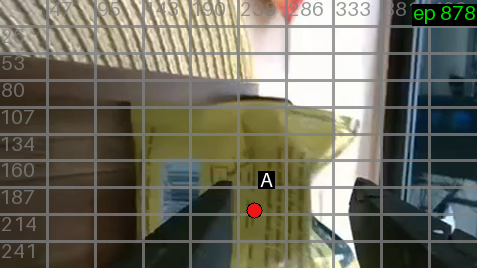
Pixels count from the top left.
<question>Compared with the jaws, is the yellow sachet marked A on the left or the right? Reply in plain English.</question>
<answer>The yellow sachet marked A lies to the gripper's left.</answer>
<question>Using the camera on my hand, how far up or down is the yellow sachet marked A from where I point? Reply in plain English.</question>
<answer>In the eye-in-hand camera, the up/down gap between the gripper's aim and the yellow sachet marked A is 0.5 cm down.</answer>
